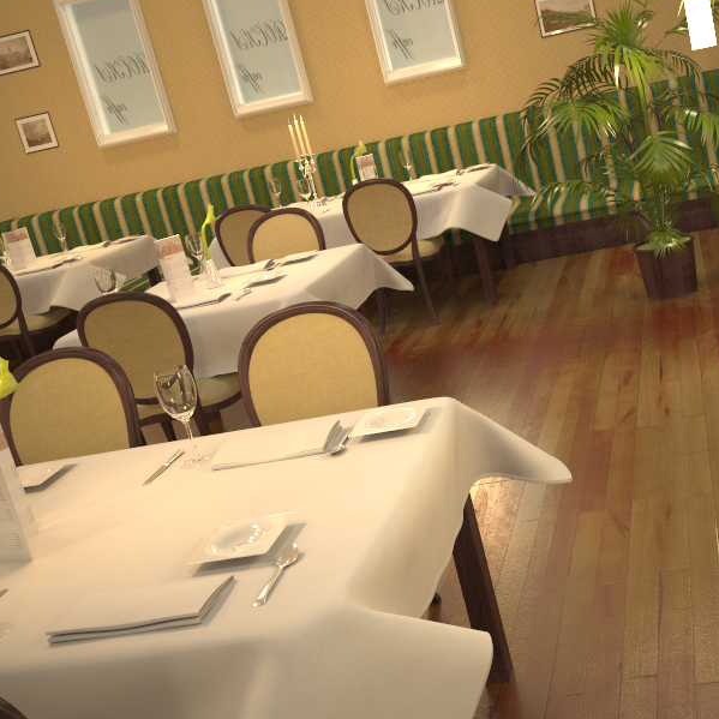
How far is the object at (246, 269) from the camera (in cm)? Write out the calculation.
Edge pixels: (218, 272), (268, 262)
True span ~ 24.5 cm
Apparent span = sqrt((268 - 218)**2 + (272 - 262)**2) = 51 px
Focal length ~ 1060 px
Depth = focal length * true span / apparent span = 1060 * 24.5 / 51 = 509.2 cm
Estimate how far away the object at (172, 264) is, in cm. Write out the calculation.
Edge pixels: (166, 237), (183, 298)
True span ~ 28.3 cm
Apparent span = sqrt((183 - 166)**2 + (298 - 237)**2) = 63 px
Depth = focal length * true span / apparent span = 1060 * 28.3 / 63 = 476.2 cm
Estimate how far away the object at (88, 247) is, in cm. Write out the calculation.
Edge pixels: (69, 251), (112, 242)
True span ~ 32.1 cm
Apparent span = sqrt((112 - 69)**2 + (251 - 242)**2) = 44 px
Depth = focal length * true span / apparent span = 1060 * 32.1 / 44 = 773.3 cm
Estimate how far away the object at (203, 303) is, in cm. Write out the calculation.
Edge pixels: (176, 308), (231, 293)
True span ~ 24.7 cm
Apparent span = sqrt((231 - 176)**2 + (308 - 293)**2) = 57 px
Depth = focal length * true span / apparent span = 1060 * 24.7 / 57 = 459.3 cm
